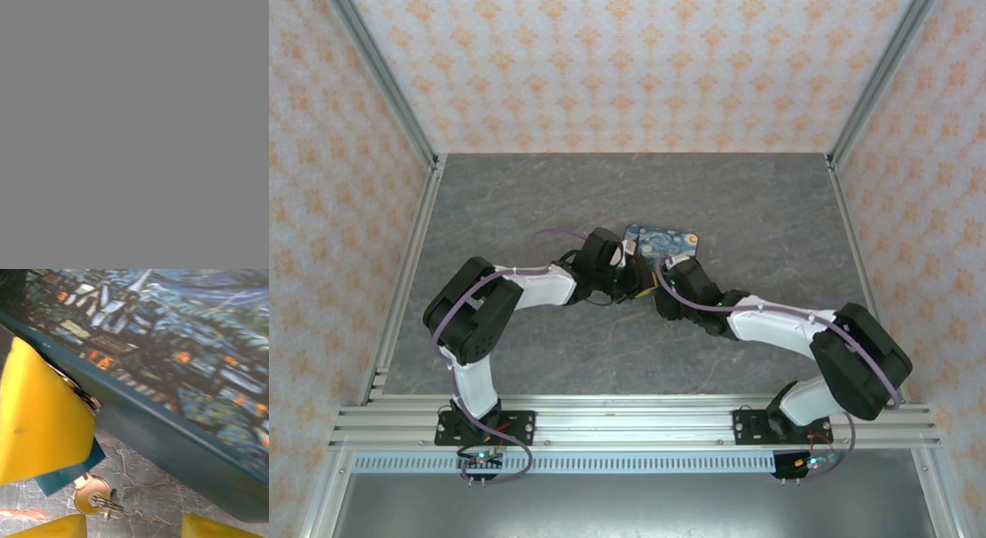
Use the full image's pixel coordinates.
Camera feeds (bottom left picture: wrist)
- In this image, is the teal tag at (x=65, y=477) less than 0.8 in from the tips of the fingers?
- nope
